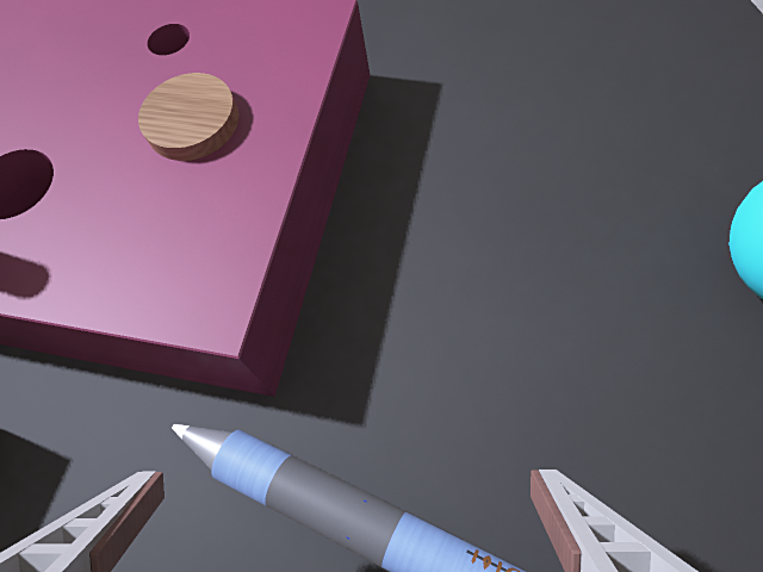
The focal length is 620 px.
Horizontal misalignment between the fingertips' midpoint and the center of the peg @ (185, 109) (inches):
5.1
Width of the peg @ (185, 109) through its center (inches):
1.2
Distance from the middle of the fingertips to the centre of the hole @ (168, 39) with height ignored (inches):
6.7
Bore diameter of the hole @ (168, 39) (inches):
0.6
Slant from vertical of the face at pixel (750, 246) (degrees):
12
